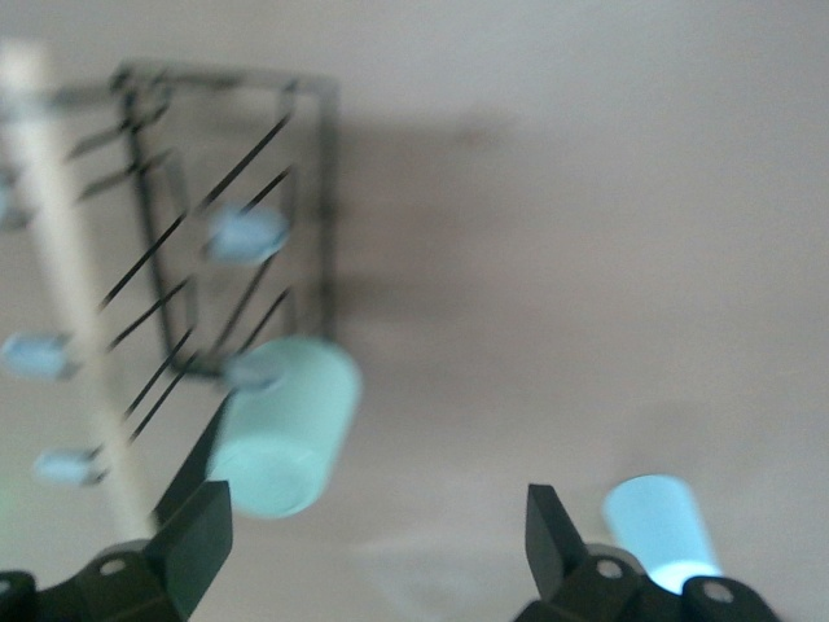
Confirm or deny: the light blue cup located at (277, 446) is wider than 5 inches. no
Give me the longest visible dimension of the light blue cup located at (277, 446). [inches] 4.0 inches
